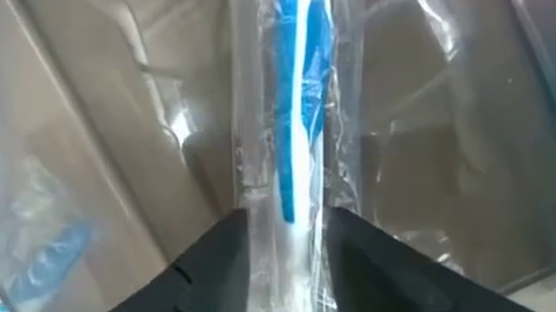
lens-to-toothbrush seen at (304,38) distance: 9.5 centimeters
